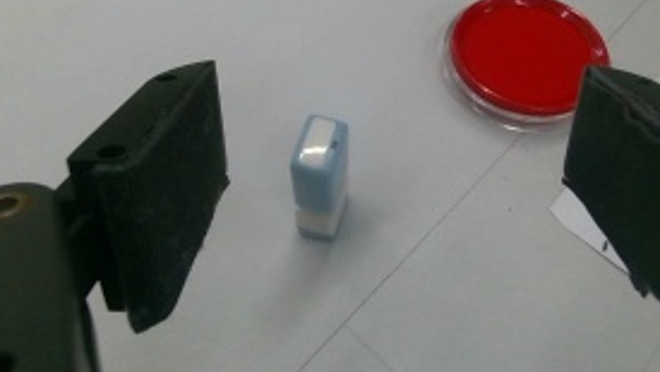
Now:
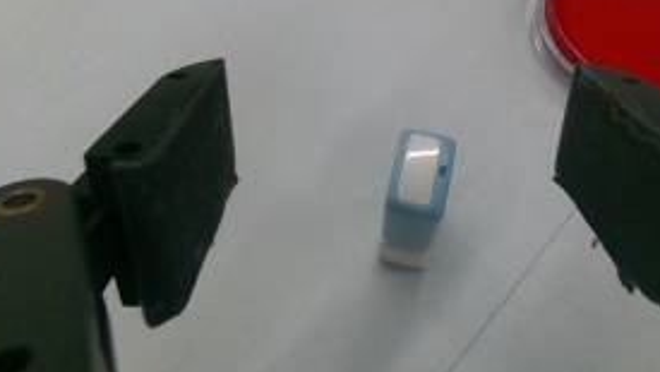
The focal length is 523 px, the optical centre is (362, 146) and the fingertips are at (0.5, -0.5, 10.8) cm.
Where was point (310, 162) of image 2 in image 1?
[251, 154]
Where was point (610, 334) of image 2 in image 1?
[479, 295]
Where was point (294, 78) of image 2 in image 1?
[244, 88]
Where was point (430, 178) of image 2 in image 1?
[325, 149]
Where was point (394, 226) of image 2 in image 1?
[302, 190]
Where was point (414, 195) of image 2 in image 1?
[312, 161]
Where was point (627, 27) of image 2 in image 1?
[512, 61]
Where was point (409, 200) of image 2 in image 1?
[308, 164]
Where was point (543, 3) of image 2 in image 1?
[450, 41]
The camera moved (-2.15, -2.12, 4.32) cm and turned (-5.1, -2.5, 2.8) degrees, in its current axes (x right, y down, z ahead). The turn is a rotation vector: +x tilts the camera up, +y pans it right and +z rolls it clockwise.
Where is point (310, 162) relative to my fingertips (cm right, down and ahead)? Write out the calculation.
Same point in image 1: (251, 154)
Lens distortion: small
Corrected for the turn = (251, 154) rotated by (5.1, 2.5, -2.8) degrees = (274, 112)
Parallax in y = 112 - 162 = -50 px
Pixels from centre = 112 - 146 = -34 px
Depth = (focal length * move down - pixels from centre * move ahead) / parallax = (523 * (-2.12) - (-34) * 4.32) / (-50) = (-1108.76 - (-146.88)) / (-50) = -961.88 / (-50) = 19.2 cm
Right of the camera = (x - centre x) * depth / focal length = (310 - 362) * 19.2 / 523 = -1.9 cm
Down from the camera = (y - centre y) * depth / focal length = (162 - 146) * 19.2 / 523 = 0.6 cm
From the fingertips = (right, down, depth) - fingertips = (-1.9, 0.6, 19.2) - (0.5, -0.5, 10.8) = (-2.4, 1.1, 8.4) cm
Would the fingertips close on that exact spot? no
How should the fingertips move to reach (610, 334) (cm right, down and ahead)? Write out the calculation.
Same point in image 1: (479, 295)
Lens distortion: small
Corrected for the turn = (479, 295) rotated by (5.1, 2.5, -2.8) degrees = (507, 241)
Parallax in x = 507 - 610 = -103 px
Pixels from centre = 507 - 362 = 145 px
Depth = (focal length * move right - pixels from centre * move ahead) / parallax = (523 * (-2.15) - 145 * 4.32) / (-103) = (-1124.45 - 626.4) / (-103) = -1750.85 / (-103) = 17.0 cm
Right of the camera = (x - centre x) * depth / focal length = (610 - 362) * 17.0 / 523 = 8.1 cm
Down from the camera = (y - centre y) * depth / focal length = (334 - 146) * 17.0 / 523 = 6.1 cm
From the fingertips = (right, down, depth) - fingertips = (8.1, 6.1, 17.0) - (0.5, -0.5, 10.8) = (7.6, 6.6, 6.2) cm
Would the fingertips close on that exact spot? no
